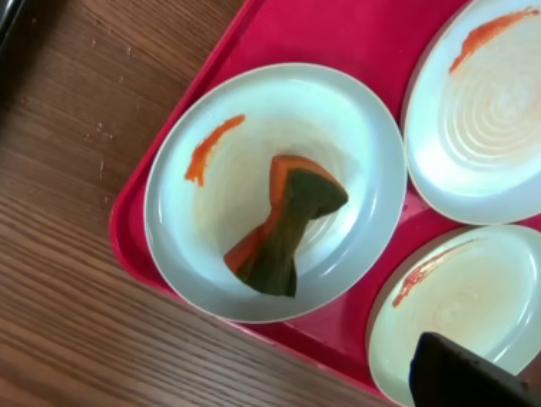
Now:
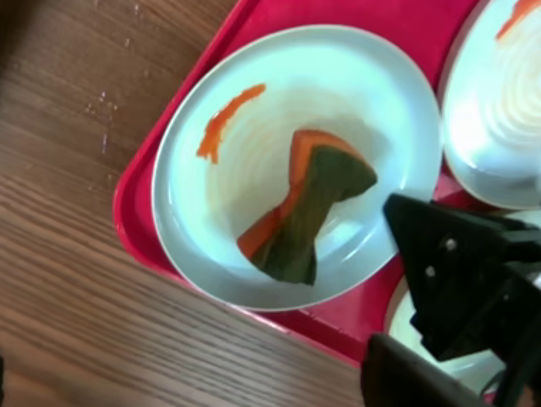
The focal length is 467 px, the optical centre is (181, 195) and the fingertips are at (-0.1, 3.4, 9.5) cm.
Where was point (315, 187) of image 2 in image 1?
[292, 206]
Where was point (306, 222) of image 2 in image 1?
[285, 238]
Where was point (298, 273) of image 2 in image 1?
[279, 285]
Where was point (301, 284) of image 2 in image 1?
[282, 296]
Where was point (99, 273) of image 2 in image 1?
[96, 288]
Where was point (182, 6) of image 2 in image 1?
[170, 48]
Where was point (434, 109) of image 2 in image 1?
[397, 135]
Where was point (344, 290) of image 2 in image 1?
[324, 302]
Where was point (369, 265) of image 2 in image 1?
[348, 279]
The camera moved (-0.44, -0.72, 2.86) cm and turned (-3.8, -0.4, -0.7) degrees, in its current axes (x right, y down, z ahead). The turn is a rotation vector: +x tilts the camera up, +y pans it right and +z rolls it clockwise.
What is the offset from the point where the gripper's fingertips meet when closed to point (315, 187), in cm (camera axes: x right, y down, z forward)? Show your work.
Same point in image 1: (292, 206)
Lens distortion: small
With the camera's turn undone = (292, 206) rotated by (3.8, 0.4, 0.7) degrees = (296, 176)
Parallax in x = 296 − 315 = -19 px
Pixels from centre = 296 − 181 = 115 px
Depth = (focal length × move right − pixels from centre × move ahead) / parallax = (467 × (-0.44) − 115 × 2.86) / (-19) = (-205.48 − 328.9) / (-19) = -534.38 / (-19) = 28.1 cm
Right of the camera = (x − centre x) × depth / focal length = (315 − 181) × 28.1 / 467 = 8.1 cm
Down from the camera = (y − centre y) × depth / focal length = (187 − 195) × 28.1 / 467 = -0.5 cm
From the fingertips = (right, down, depth) − fingertips = (8.1, -0.5, 28.1) − (-0.1, 3.4, 9.5) = (8.2, -3.9, 18.6) cm
Between the fingers? no
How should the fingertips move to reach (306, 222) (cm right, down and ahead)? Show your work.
Same point in image 1: (285, 238)
Lens distortion: small
With the camera's turn undone = (285, 238) rotated by (3.8, 0.4, 0.7) degrees = (288, 208)
Parallax in x = 288 − 306 = -18 px
Pixels from centre = 288 − 181 = 107 px
Depth = (focal length × move right − pixels from centre × move ahead) / parallax = (467 × (-0.44) − 107 × 2.86) / (-18) = (-205.48 − 306.02) / (-18) = -511.5 / (-18) = 28.4 cm
Right of the camera = (x − centre x) × depth / focal length = (306 − 181) × 28.4 / 467 = 7.6 cm
Down from the camera = (y − centre y) × depth / focal length = (222 − 195) × 28.4 / 467 = 1.6 cm
From the fingertips = (right, down, depth) − fingertips = (7.6, 1.6, 28.4) − (-0.1, 3.4, 9.5) = (7.7, -1.8, 18.9) cm
Between the fingers? no
